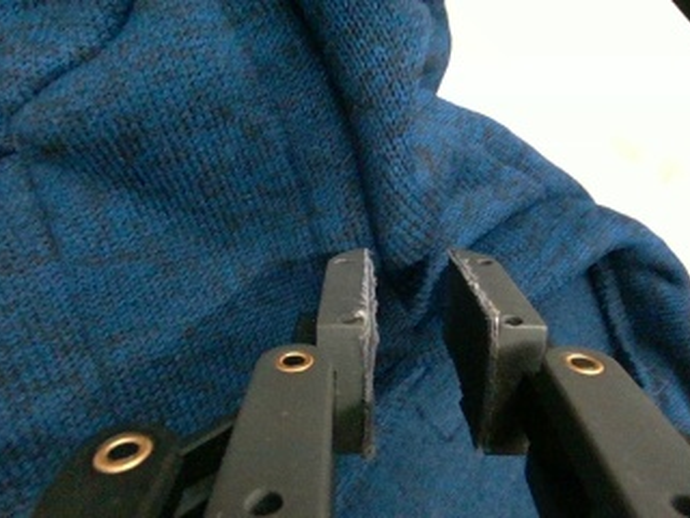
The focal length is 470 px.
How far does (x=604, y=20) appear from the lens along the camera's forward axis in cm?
25.8

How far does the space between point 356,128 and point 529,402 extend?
7.9 cm

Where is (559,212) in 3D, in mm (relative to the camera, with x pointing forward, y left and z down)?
(165, -78, -17)

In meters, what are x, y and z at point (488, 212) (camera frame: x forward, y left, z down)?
(0.152, -0.047, -0.015)

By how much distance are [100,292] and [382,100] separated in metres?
0.078

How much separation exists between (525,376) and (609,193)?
16.6 centimetres

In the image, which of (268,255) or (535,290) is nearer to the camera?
(268,255)

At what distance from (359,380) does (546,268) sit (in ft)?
0.335

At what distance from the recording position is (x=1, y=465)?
0.269 ft

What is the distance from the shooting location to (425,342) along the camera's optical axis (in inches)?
5.12

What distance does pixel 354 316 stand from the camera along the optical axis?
0.079 meters

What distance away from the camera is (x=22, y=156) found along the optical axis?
0.315 feet

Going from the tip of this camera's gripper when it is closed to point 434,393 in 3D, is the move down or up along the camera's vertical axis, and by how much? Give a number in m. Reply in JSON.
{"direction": "down", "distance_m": 0.028}

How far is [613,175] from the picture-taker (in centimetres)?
21.0

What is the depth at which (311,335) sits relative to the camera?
0.083m

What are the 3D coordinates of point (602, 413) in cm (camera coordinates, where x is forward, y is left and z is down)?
(5.9, -3.3, 2.0)

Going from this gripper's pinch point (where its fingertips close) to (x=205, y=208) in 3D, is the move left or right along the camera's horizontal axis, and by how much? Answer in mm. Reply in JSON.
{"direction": "left", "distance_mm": 47}

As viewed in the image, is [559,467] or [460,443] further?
[460,443]

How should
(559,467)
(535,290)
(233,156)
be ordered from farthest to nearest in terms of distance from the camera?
(535,290), (233,156), (559,467)

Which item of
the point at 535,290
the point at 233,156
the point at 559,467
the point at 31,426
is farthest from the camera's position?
the point at 535,290

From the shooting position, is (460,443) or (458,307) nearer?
(458,307)

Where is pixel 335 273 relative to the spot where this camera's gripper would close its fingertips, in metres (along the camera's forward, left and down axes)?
(-0.016, 0.017, -0.005)

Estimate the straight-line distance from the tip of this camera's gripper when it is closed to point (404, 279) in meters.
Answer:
0.016

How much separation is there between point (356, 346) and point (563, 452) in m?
0.034

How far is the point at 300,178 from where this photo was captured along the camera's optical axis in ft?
0.399

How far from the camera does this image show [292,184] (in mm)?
121
